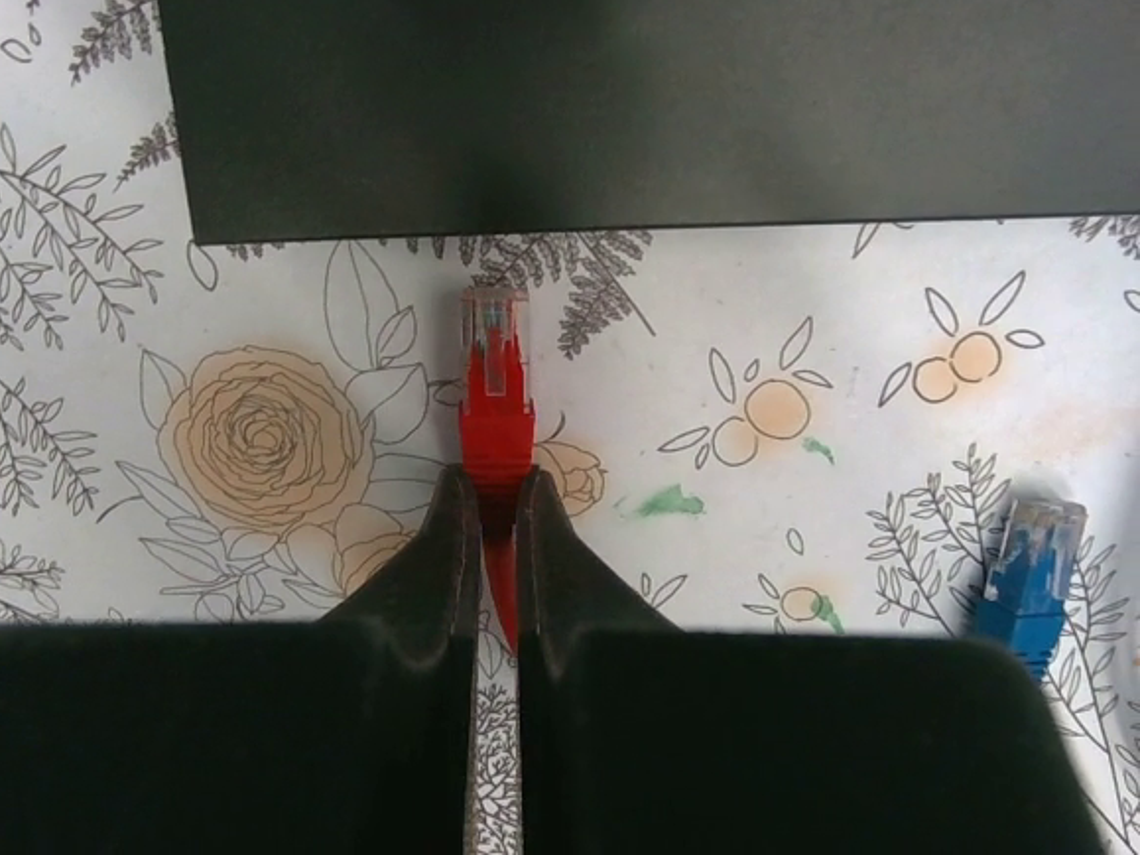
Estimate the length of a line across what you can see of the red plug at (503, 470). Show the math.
True span ≈ 1.1 cm
Opposite edges: (465, 470), (528, 470)
Span in the image = 528 − 465 = 63 px
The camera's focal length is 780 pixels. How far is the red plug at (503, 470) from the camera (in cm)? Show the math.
Depth = focal length × true span ÷ span in the image = 780 × 1.1 ÷ 63 = 13.6 cm
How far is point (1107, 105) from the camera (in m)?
0.104
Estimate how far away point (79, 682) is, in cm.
3.3
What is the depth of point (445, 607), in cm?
8.3
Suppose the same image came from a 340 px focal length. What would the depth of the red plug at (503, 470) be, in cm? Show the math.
Depth = focal length × true span ÷ span in the image = 340 × 1.1 ÷ 63 = 5.9 cm
